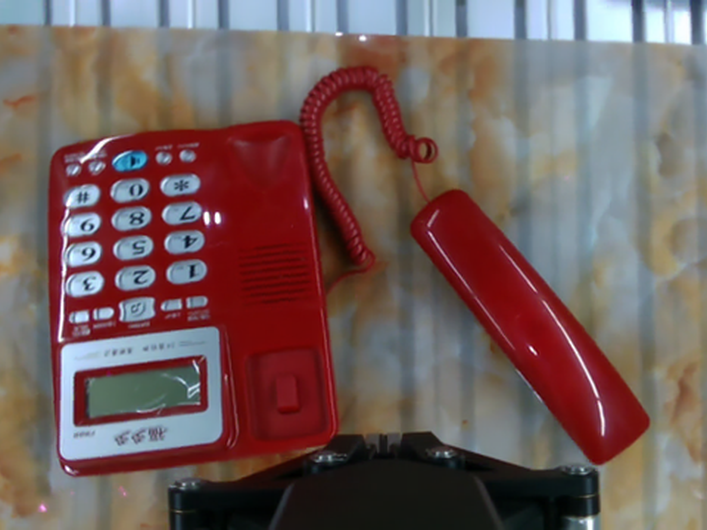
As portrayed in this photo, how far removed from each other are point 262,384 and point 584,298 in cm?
21.9

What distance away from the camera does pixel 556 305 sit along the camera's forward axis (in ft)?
1.34

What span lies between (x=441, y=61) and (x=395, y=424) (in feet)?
0.81

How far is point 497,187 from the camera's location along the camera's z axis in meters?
0.45

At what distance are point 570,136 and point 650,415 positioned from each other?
19.5 cm

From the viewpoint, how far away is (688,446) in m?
0.43

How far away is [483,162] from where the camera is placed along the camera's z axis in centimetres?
44.7

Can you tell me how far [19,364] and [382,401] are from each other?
0.24 meters

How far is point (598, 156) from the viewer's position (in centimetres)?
44.3

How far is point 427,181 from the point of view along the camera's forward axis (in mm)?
448

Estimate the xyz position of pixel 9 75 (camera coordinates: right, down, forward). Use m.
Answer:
(-0.230, -0.127, 0.462)

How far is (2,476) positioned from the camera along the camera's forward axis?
453 millimetres

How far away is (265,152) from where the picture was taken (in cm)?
42.6

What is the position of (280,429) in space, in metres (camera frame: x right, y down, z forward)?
(-0.043, 0.098, 0.397)

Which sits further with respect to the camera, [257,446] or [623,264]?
[623,264]

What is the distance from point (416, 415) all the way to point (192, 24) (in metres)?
0.30

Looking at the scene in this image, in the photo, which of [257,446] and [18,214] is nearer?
[257,446]

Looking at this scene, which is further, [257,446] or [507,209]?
[507,209]

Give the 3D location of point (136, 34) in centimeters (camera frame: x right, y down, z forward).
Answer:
(-14.6, -15.5, 46.0)

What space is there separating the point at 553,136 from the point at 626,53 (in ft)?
0.25

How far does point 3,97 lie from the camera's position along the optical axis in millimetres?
462
